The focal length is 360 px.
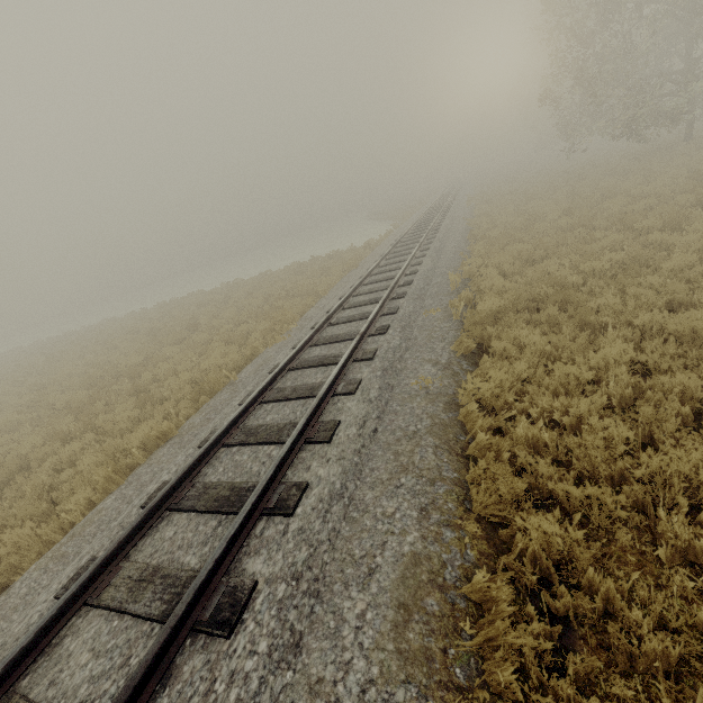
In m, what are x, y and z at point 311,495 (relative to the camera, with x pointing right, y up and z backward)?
(-0.48, -1.70, -4.25)

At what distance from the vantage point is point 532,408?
5079 mm

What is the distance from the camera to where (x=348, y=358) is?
7097 mm

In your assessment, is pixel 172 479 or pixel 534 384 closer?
pixel 172 479

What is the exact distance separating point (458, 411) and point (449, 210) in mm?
23657

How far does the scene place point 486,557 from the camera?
3.51 m

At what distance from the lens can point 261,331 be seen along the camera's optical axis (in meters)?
12.0

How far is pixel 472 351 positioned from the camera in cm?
714

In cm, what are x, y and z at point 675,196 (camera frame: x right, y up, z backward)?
(1118, 536, -1250)

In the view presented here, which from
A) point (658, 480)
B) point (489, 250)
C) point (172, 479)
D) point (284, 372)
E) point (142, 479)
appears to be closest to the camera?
point (658, 480)

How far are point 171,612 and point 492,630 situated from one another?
9.28 feet

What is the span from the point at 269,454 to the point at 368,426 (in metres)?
1.51

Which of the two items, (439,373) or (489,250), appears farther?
(489,250)

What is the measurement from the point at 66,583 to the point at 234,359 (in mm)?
6946

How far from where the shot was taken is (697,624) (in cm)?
272

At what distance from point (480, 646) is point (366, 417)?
3077 mm

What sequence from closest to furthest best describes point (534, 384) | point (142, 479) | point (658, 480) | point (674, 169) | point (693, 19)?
point (658, 480)
point (534, 384)
point (142, 479)
point (674, 169)
point (693, 19)

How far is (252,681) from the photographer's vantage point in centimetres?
273

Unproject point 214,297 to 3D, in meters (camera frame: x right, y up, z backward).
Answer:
(-8.56, 3.38, -22.43)

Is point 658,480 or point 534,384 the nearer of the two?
point 658,480

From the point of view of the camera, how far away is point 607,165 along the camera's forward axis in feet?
70.9

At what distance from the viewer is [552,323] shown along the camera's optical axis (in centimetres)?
724
